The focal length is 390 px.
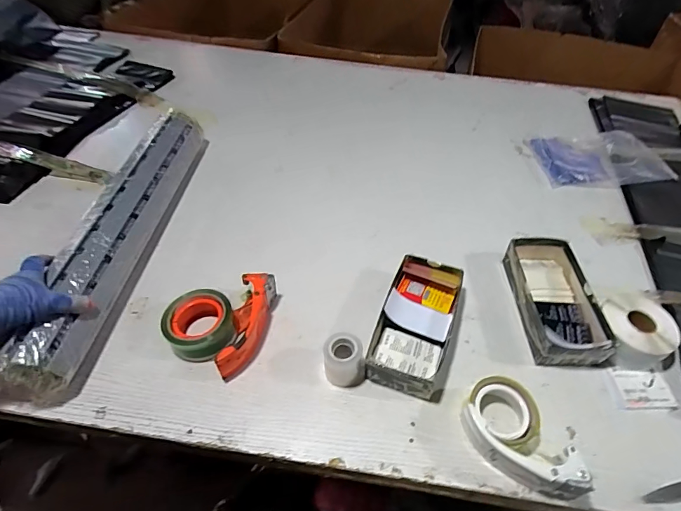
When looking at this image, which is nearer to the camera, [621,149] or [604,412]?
[604,412]

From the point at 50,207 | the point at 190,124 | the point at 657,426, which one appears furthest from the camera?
the point at 190,124

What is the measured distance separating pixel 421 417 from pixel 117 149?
2.934 ft

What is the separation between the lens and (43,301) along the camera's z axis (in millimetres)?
533

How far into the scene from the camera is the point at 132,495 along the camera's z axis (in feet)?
3.945

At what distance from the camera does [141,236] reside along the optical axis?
68.2 cm

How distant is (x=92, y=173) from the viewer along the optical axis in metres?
0.861

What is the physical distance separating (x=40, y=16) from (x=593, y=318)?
1.681 metres

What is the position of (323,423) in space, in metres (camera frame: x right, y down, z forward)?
(-0.020, 0.225, 0.530)

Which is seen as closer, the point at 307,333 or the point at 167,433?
the point at 167,433

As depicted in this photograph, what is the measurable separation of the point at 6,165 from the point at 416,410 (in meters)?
0.896

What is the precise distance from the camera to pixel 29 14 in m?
1.256

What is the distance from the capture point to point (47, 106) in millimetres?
1023

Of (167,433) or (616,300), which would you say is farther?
(616,300)

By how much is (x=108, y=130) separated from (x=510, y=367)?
1012 mm

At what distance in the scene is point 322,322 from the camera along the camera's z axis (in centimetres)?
63.6

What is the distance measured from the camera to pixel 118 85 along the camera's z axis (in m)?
1.104

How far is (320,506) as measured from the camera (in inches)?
28.15

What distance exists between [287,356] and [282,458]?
13.8cm

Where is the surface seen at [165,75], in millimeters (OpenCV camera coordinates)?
(-479, -501, 1145)

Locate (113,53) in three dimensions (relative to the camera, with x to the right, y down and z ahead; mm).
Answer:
(-658, -590, 1219)

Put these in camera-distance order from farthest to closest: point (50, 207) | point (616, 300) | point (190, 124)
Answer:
point (190, 124) > point (50, 207) > point (616, 300)

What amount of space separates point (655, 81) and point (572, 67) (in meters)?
0.339
